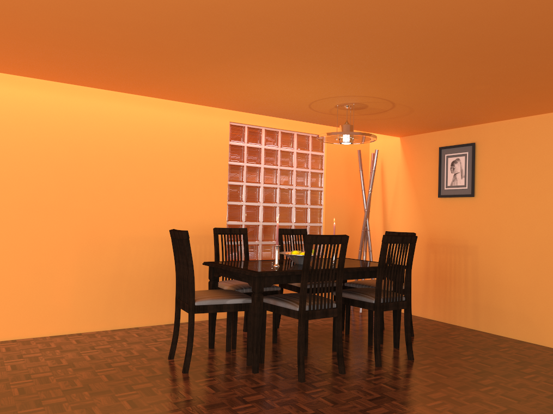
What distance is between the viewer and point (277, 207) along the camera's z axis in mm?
4504

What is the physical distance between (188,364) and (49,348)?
105 centimetres

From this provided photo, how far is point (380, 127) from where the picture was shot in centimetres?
430

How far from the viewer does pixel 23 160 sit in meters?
3.34

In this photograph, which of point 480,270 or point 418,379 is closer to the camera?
point 418,379

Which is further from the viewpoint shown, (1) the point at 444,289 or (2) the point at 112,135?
(1) the point at 444,289

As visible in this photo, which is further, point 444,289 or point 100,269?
point 444,289

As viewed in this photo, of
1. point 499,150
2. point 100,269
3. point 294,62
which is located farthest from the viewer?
point 499,150

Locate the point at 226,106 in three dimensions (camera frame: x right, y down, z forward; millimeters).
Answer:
(-378, -757, 3647)

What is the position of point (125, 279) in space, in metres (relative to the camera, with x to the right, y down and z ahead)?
(-1.17, 0.56, 3.72)

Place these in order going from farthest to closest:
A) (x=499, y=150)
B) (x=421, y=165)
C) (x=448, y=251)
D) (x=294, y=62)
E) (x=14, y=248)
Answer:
1. (x=421, y=165)
2. (x=448, y=251)
3. (x=499, y=150)
4. (x=14, y=248)
5. (x=294, y=62)

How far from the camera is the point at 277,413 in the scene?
7.17 ft

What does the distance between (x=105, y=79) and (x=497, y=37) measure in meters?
2.21

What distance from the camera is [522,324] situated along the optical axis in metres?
3.68

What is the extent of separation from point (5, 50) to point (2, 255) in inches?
57.2

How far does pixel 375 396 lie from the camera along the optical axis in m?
2.44

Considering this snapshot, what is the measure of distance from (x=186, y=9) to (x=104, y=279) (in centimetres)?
236

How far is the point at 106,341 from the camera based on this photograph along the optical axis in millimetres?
3335

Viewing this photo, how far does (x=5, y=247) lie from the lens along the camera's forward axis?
3.28 metres

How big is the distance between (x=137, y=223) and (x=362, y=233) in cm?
215

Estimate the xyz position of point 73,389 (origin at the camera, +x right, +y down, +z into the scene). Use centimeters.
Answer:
(-101, 91, 241)

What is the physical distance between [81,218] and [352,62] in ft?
7.41

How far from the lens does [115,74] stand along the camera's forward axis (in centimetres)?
288
